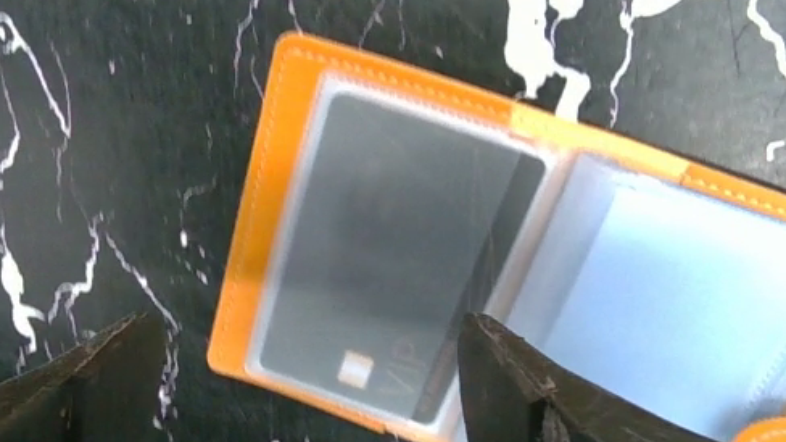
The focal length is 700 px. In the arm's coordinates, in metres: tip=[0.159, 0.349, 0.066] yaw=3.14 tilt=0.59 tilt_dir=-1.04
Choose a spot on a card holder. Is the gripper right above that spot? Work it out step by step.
Card holder: at (443, 207)
Spot straight below the gripper: (369, 248)
Gap right in the image ≈ 0.020 m
Gap up in the image ≈ 0.014 m
Image right, in the arm's axes = (cos(yaw), sin(yaw)) = (cos(3.14), sin(3.14)) = (-1.000, 0.002)
Image up, in the arm's axes = (-sin(yaw), cos(yaw)) = (-0.002, -1.000)
Move = gap right × image right + gap up × image up = 0.020 × (-1.000, 0.002) + 0.014 × (-0.002, -1.000) = (-0.020, -0.014) m
New position = tip + move = (0.159, 0.349) + (-0.020, -0.014) = (0.139, 0.335) m
Distance to move = √((-0.020)² + (-0.014)²) = 0.024 m
Lined up (within 0.02 m)? 0.024 ≥ 0.02, so no
